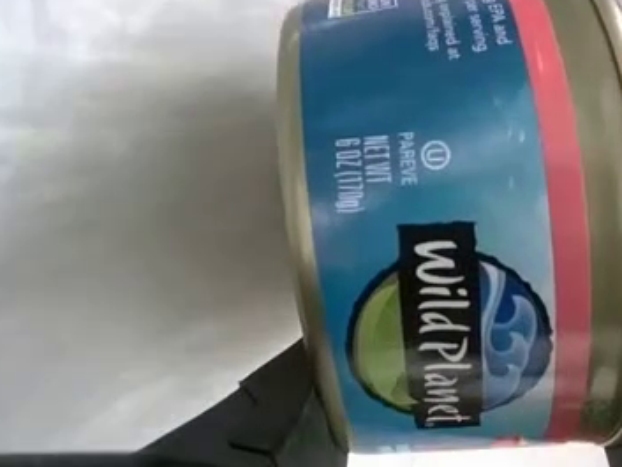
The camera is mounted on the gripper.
- What is the distance between the blue Wild Planet can at column 473, row 203 and the surface at column 236, row 131, measured point to point? No need to be exact. Answer in a sentence.
- A string stretched from the blue Wild Planet can at column 473, row 203 to the surface at column 236, row 131 would measure 0.07 m.
- farther from camera: the blue Wild Planet can at column 473, row 203 than the surface at column 212, row 214?
- No
- Check: the surface at column 249, row 314 nearer than 0.1 m to camera?
- No
- How far back from the lens is the surface at column 517, row 434? No need to be exact. Answer in a sentence.
- The surface at column 517, row 434 sits 0.07 m from the camera.
- From where the camera is, is the surface at column 191, row 400 the more distant one compared to the surface at column 303, row 233?
- Yes
- From the camera's point of view, is the surface at column 406, row 96 more than 0.03 m away?
- Yes
- distance from camera to the surface at column 236, row 131? No need to be exact. Answer in a sentence.
- The range from the camera to the surface at column 236, row 131 is 0.12 m.
- Please estimate how far the surface at column 249, row 314 lies from the surface at column 517, row 434. No need to be exact. Answer in a sentence.
- In the real scene, the surface at column 249, row 314 and the surface at column 517, row 434 are separated by 0.07 m, point to point.
